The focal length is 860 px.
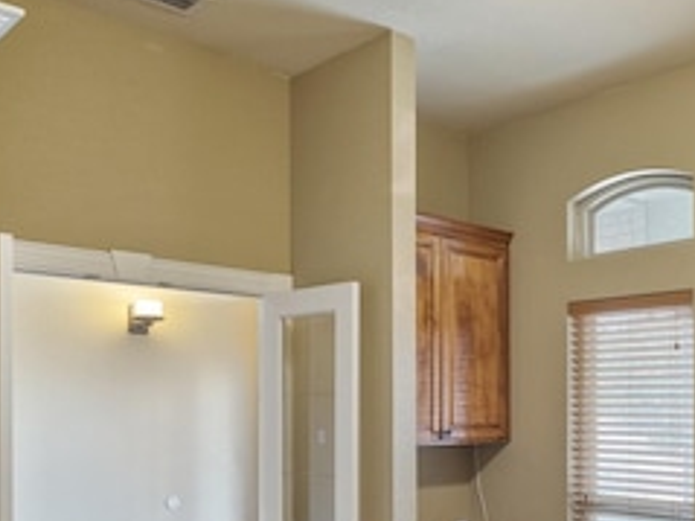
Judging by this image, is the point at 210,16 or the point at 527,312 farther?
the point at 527,312

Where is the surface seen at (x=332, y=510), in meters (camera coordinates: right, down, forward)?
(-0.06, 1.09, 3.69)

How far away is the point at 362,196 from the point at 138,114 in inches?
37.5

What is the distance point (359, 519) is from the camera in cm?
356

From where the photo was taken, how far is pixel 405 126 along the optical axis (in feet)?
12.5

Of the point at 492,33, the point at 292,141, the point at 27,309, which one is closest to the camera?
the point at 492,33

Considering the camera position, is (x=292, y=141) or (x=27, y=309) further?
(x=27, y=309)

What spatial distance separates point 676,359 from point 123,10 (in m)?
2.72

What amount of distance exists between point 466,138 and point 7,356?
2.90 m

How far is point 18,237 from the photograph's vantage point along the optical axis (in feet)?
11.8

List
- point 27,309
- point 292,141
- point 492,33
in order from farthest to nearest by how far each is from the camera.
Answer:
point 27,309 → point 292,141 → point 492,33

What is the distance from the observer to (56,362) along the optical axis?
606cm

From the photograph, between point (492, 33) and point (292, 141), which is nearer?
point (492, 33)

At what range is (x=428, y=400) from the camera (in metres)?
4.19

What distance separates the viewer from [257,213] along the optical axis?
423 centimetres

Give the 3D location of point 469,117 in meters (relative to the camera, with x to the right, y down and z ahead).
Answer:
(0.69, -0.75, 4.76)

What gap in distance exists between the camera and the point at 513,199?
4.68m

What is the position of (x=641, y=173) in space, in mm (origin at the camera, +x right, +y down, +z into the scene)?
(1413, -424, 4025)

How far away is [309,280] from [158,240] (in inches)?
26.3

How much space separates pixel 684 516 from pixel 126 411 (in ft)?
13.2

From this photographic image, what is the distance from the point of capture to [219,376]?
669 cm

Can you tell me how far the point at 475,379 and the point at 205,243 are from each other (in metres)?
1.47

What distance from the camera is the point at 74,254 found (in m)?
3.67
